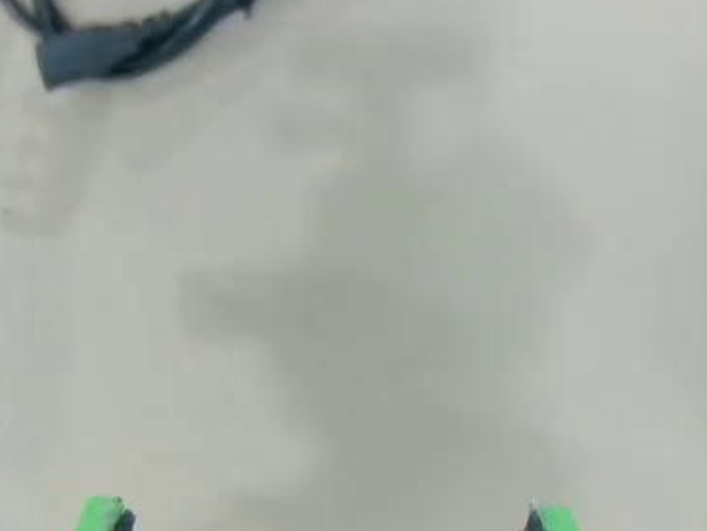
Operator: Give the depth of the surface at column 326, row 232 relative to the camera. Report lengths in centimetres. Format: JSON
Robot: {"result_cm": 31.0}
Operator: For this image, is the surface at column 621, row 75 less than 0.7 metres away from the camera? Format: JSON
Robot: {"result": true}
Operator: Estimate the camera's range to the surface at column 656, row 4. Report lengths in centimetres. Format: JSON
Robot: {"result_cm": 28.5}
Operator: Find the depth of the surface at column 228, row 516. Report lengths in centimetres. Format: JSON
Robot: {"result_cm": 33.0}
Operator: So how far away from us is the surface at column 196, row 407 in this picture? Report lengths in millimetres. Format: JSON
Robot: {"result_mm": 324}
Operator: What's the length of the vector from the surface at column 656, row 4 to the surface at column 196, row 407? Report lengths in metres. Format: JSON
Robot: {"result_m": 0.287}
